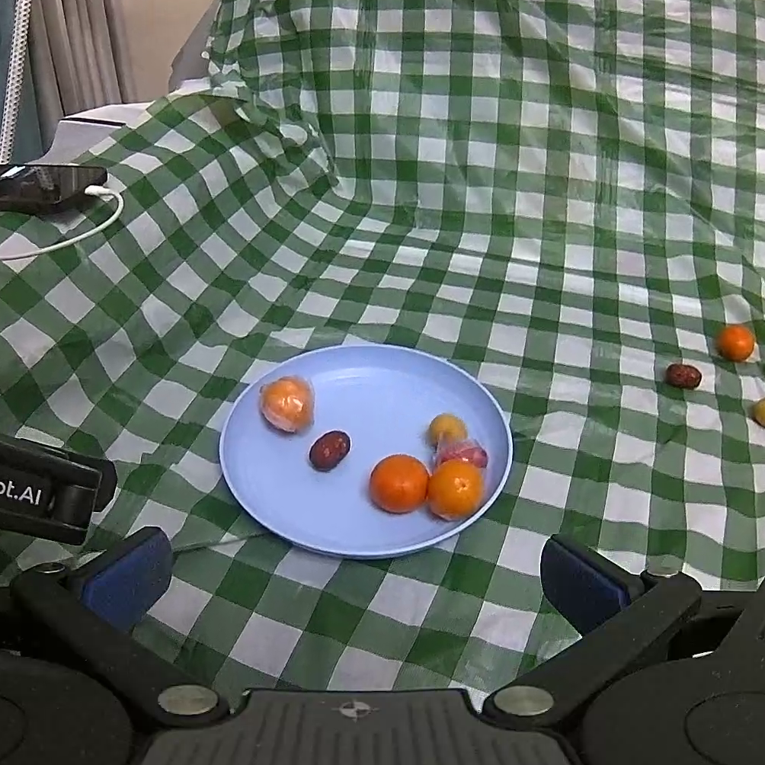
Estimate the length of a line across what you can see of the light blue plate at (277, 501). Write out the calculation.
Physical size: about 19.5 cm
Edges: (218, 450), (512, 450)
Size in the image = 512 - 218 = 294 px
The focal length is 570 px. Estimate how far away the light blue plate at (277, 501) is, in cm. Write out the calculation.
Distance from the camera = focal length * physical size / size in the image = 570 * 19.5 / 294 = 37.8 cm
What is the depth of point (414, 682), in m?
0.267
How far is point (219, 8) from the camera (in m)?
0.656
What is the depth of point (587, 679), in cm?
6.0
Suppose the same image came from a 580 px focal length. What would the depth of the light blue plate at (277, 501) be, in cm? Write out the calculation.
Distance from the camera = focal length * physical size / size in the image = 580 * 19.5 / 294 = 38.5 cm
